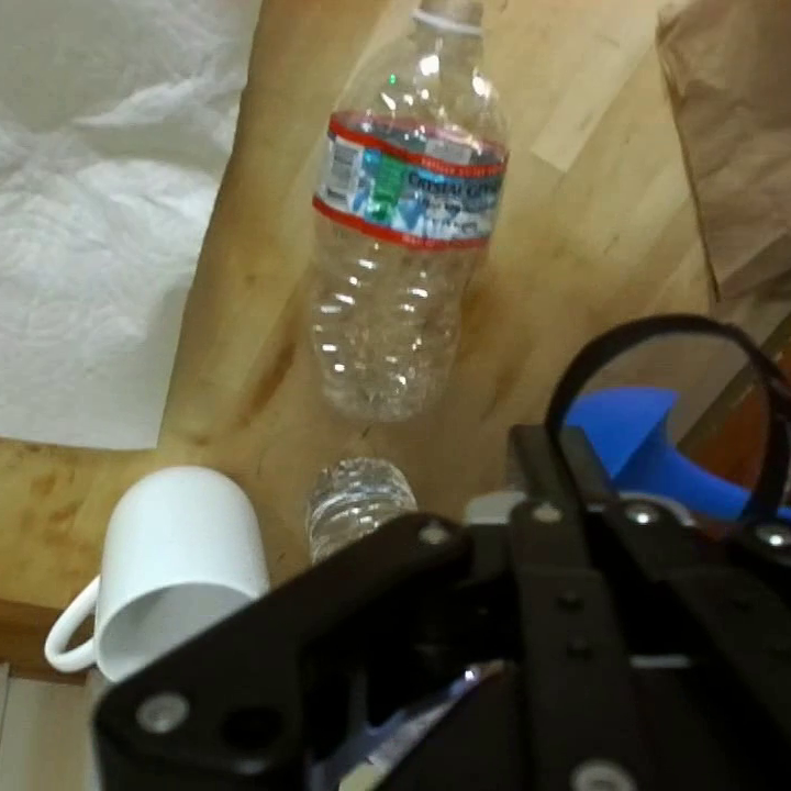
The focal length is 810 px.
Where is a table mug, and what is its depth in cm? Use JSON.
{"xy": [184, 572], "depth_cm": 35.9}
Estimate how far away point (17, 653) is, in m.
1.782
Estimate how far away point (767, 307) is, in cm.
47.2
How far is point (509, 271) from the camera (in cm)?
41.9
